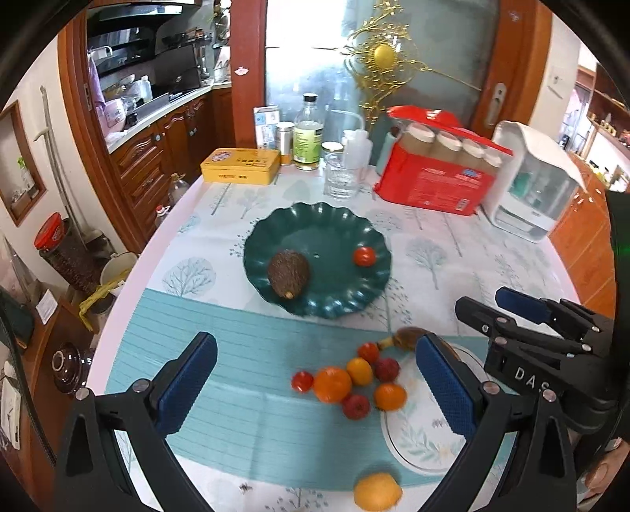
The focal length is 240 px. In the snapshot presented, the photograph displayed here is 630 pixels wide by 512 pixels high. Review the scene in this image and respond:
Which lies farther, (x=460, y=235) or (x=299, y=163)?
(x=299, y=163)

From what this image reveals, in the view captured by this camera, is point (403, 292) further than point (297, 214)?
No

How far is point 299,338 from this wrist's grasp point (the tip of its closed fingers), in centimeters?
20.3

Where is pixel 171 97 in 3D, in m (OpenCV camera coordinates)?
(-1.032, -1.228, 1.211)

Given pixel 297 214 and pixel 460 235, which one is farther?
pixel 460 235

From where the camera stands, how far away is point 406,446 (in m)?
0.23

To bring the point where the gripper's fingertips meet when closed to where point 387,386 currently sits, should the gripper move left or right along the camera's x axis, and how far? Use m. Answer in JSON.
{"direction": "right", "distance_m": 0.090}

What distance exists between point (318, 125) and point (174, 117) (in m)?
1.33

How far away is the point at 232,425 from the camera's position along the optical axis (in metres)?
0.24

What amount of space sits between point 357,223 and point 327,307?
0.19 m

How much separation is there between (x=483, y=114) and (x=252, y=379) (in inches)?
32.95

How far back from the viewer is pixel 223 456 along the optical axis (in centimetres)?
21.2

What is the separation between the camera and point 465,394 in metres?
0.06

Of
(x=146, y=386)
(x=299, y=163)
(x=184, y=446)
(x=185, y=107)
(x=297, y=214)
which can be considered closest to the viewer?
(x=146, y=386)

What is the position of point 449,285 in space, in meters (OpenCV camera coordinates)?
(0.250, 0.034, 0.396)

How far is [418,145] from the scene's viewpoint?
0.39m

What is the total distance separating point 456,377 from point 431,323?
12.23 inches

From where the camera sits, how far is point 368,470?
213mm

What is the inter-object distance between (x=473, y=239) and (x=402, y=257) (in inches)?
8.93

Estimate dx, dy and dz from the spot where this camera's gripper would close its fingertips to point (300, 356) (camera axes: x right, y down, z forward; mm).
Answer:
(-18, 84, 176)

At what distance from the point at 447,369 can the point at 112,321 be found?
0.46 m

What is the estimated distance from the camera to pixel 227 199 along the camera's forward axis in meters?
0.50

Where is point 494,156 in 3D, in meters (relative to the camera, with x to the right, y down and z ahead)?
(0.415, -0.253, 0.398)

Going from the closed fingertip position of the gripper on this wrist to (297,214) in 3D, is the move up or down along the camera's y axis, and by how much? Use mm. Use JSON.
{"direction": "up", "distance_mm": 135}

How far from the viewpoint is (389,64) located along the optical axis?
0.43 m

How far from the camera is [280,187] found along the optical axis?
54.0 centimetres

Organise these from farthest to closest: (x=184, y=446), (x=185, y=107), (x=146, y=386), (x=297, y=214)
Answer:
(x=185, y=107) > (x=297, y=214) > (x=184, y=446) > (x=146, y=386)
